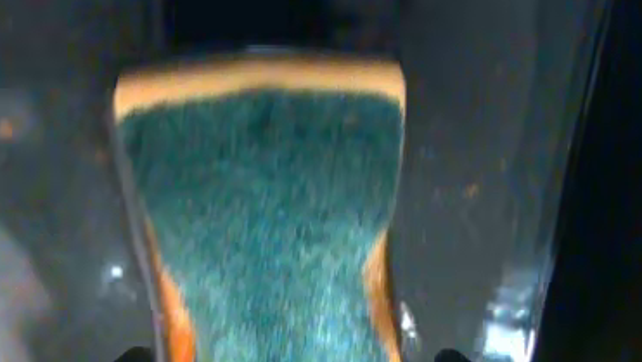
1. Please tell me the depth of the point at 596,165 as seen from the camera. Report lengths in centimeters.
Somewhere near 13.2 cm.
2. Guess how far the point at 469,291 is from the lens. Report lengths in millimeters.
It's roughly 148 mm from the lens.
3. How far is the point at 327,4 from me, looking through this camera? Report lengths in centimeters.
12.0 cm or so.
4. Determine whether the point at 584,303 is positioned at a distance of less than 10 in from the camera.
Yes.
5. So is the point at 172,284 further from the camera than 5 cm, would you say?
Yes.
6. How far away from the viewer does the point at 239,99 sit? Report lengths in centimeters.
9.1 cm from the camera.
